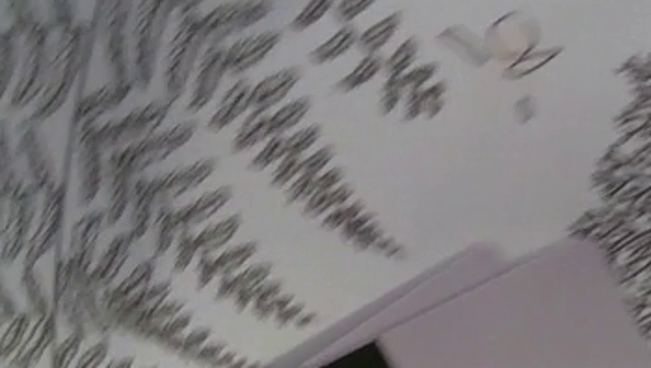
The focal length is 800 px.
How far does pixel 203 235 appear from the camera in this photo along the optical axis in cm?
12.5

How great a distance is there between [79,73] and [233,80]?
2.3cm

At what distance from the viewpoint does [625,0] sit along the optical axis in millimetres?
104

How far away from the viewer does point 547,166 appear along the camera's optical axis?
110mm

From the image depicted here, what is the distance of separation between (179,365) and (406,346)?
0.037 meters

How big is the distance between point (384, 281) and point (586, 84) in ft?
0.133

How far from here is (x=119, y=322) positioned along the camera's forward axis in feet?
0.430

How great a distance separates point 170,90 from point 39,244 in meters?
0.033

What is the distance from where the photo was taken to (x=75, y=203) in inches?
5.09

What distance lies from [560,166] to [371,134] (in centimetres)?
2.7

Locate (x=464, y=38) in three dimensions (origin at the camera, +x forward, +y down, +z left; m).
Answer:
(0.110, -0.020, -0.019)

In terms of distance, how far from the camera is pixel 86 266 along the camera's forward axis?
13.1 centimetres

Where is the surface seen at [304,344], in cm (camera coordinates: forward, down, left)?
(12.4, 2.5, 0.3)

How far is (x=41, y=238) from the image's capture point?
0.132 meters

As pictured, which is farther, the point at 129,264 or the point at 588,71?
the point at 129,264

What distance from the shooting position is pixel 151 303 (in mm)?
129

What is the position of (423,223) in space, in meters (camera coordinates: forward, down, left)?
(0.116, 0.006, -0.014)

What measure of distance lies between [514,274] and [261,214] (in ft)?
0.126

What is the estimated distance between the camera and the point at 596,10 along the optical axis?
105mm
